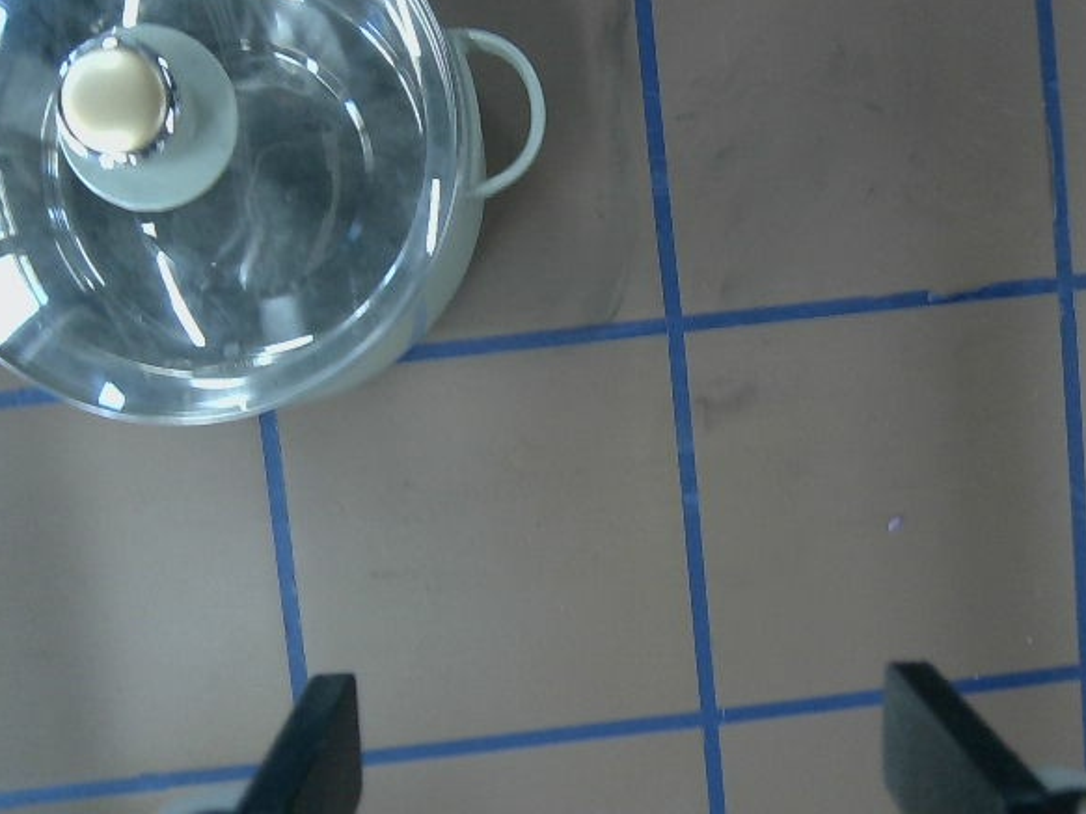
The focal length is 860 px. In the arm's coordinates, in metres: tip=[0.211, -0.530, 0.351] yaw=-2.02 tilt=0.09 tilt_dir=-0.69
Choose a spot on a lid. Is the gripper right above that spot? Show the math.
Lid: at (207, 133)
Where the gripper would land: (560, 462)
Gap right in the image ≈ -0.144 m
Gap up in the image ≈ 0.154 m
Image right, in the arm's axes = (cos(yaw), sin(yaw)) = (cos(-2.02), sin(-2.02)) = (-0.434, -0.901)
Image up, in the arm's axes = (-sin(yaw), cos(yaw)) = (0.901, -0.434)
Move = gap right × image right + gap up × image up = -0.144 × (-0.434, -0.901) + 0.154 × (0.901, -0.434) = (0.201, 0.063) m
Target = tip + move = (0.211, -0.530) + (0.201, 0.063) = (0.412, -0.467) m
Distance to move = √(0.201² + 0.063²) = 0.211 m
Lined up (within 0.02 m)? 0.211 ≥ 0.02, so no
